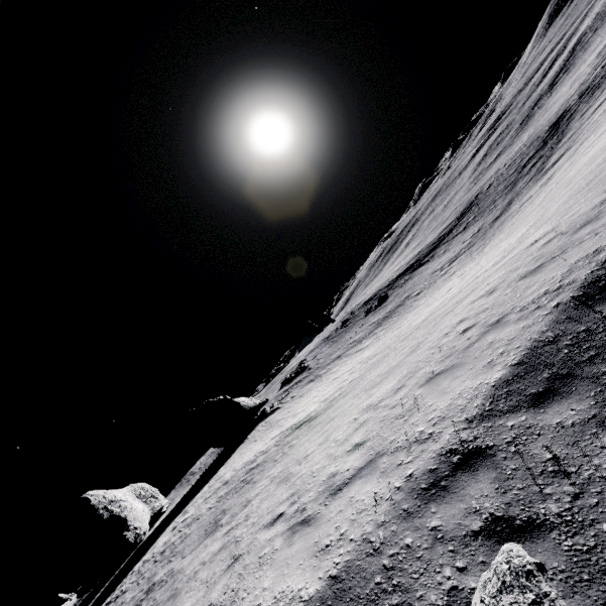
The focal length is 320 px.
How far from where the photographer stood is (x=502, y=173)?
4284cm

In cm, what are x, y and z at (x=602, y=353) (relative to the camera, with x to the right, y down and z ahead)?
(425, 72, 456)

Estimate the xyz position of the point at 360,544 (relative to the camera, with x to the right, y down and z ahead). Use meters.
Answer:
(0.78, 3.26, 4.34)

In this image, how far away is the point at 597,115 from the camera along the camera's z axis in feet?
84.5

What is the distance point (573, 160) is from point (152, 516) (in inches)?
1749

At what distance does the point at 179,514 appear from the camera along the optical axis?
23.0m

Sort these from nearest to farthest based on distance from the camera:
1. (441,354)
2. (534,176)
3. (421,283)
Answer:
1. (441,354)
2. (534,176)
3. (421,283)

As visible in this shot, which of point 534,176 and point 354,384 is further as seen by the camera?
point 534,176

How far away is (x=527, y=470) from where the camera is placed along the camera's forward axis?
3.77m

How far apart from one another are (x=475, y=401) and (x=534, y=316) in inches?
95.1

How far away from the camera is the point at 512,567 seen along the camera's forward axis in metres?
2.65

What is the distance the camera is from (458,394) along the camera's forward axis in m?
5.85

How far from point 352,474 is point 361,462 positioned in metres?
0.30

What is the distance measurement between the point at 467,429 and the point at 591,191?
35.8 feet

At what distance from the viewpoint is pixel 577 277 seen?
6.31 m

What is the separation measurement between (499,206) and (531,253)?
98.6 ft

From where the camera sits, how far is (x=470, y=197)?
2019 inches

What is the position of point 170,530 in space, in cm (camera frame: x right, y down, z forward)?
(-842, 1459, 2068)

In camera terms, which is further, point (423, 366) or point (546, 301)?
point (423, 366)

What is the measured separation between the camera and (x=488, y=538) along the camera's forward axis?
11.2 feet

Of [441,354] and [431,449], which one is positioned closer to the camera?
[431,449]

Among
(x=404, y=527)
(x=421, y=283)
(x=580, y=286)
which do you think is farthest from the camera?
(x=421, y=283)

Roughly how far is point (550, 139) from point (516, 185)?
5.92 meters
